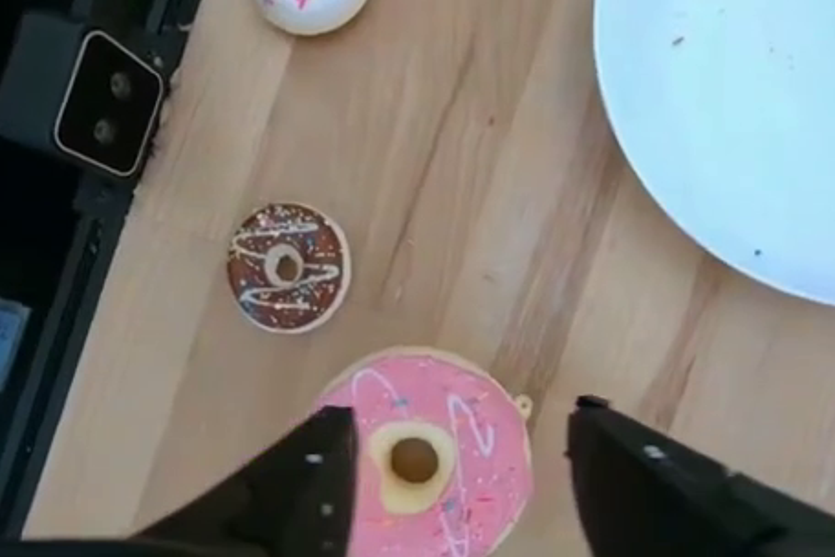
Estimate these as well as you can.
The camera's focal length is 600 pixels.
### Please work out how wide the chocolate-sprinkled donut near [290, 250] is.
4.5 cm.

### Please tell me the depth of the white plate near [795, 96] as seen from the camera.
21.3 cm.

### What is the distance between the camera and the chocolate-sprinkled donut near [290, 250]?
21.8 cm.

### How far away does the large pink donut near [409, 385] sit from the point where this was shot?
20.2 cm.

